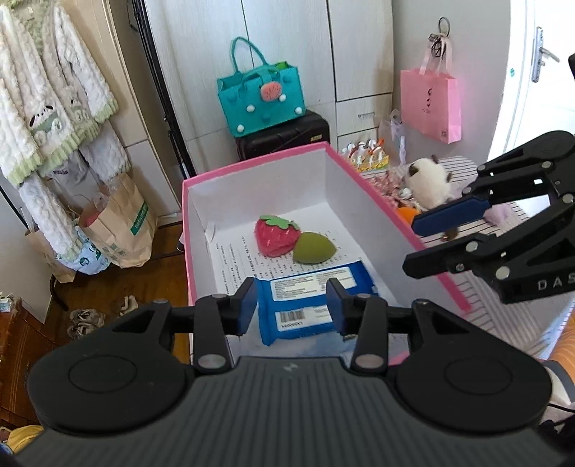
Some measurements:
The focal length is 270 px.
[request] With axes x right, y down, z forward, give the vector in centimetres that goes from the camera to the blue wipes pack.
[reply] 0.3, 8.8, 26.4
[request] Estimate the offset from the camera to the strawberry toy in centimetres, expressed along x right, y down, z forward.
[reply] -1.7, 1.6, 34.2
